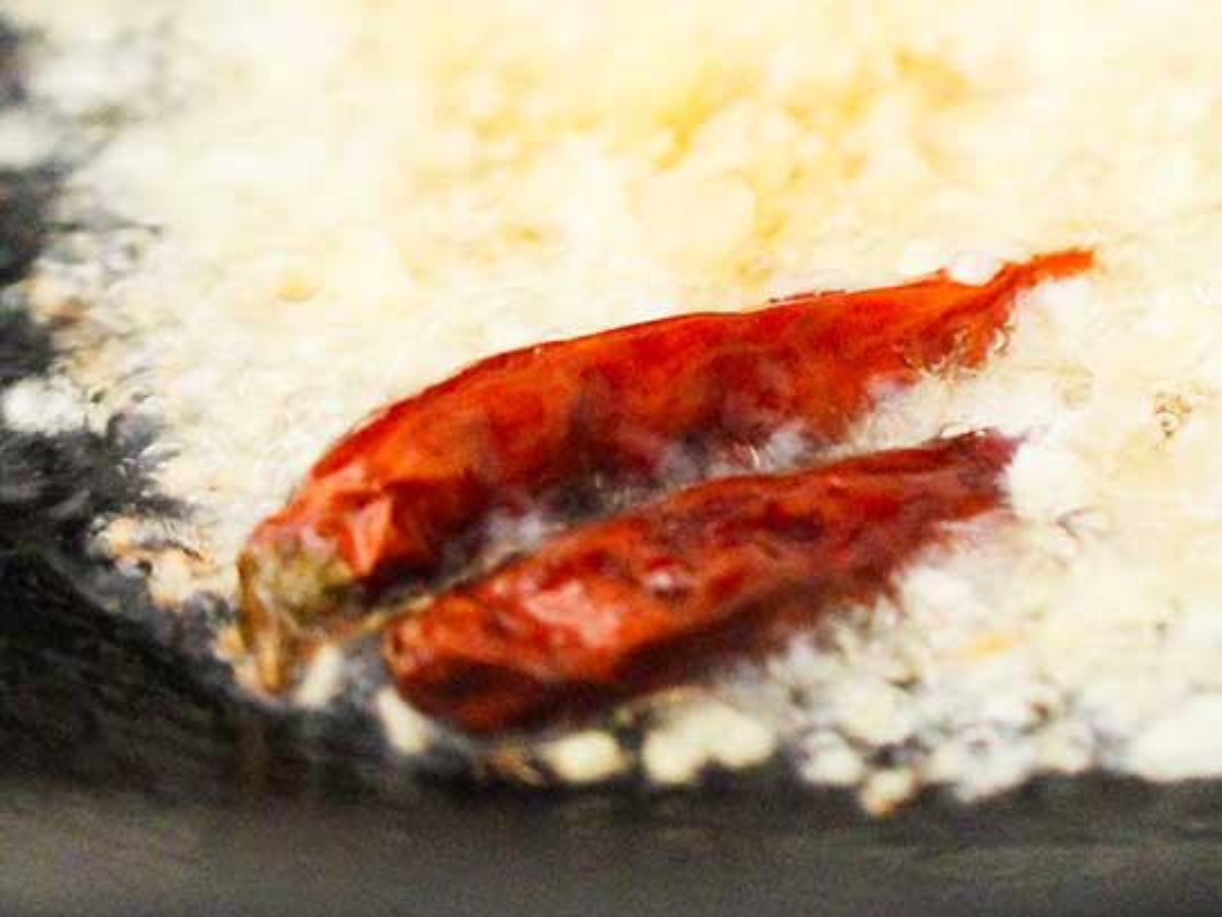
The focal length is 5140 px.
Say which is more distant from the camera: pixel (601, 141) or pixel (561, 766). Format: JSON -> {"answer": "pixel (601, 141)"}
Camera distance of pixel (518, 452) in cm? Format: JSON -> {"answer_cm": 35.5}
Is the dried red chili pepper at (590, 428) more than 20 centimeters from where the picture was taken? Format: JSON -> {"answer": true}
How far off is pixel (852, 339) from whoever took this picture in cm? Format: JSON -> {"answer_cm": 36.7}
